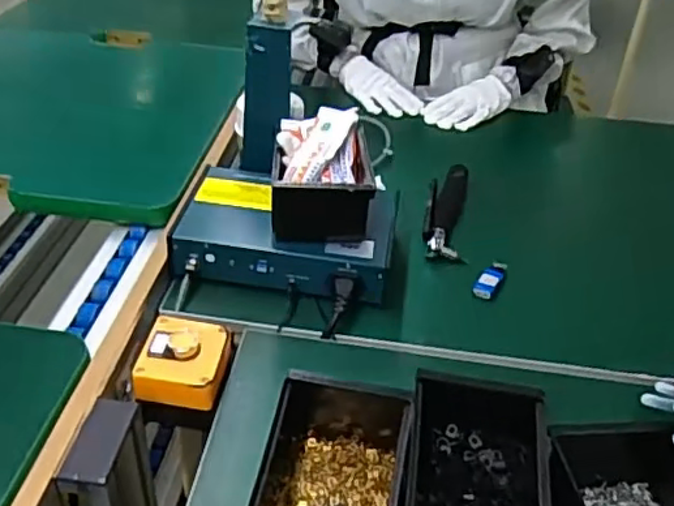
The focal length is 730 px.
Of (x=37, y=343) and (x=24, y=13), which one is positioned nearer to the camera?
(x=37, y=343)

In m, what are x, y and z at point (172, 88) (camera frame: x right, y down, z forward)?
(-0.530, -0.532, 2.334)

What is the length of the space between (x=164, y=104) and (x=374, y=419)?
6.268 ft

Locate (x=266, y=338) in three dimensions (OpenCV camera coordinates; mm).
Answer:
(-69, 84, 714)

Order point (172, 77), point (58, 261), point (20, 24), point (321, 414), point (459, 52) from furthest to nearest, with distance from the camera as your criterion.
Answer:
point (172, 77) → point (20, 24) → point (58, 261) → point (459, 52) → point (321, 414)

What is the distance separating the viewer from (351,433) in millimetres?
622

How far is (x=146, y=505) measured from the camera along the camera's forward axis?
25.93 inches

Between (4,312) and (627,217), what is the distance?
3.534 ft

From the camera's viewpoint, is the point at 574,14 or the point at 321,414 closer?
the point at 321,414

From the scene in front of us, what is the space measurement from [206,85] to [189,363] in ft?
6.045

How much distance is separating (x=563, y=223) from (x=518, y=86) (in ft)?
0.774

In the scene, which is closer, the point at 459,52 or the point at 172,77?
the point at 459,52

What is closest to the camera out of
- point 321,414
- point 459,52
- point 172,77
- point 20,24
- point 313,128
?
point 321,414

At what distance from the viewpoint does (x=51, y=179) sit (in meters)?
2.240

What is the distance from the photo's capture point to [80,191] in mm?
2302

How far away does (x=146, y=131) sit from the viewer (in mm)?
2350

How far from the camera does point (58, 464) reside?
1.827ft

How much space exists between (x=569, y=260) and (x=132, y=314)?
0.696 meters

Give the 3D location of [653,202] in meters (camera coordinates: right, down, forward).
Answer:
(0.494, -0.078, 1.140)

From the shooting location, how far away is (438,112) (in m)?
1.131

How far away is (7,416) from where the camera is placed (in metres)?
0.608

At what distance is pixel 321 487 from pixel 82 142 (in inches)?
76.48

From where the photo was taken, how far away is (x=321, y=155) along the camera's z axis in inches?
30.46
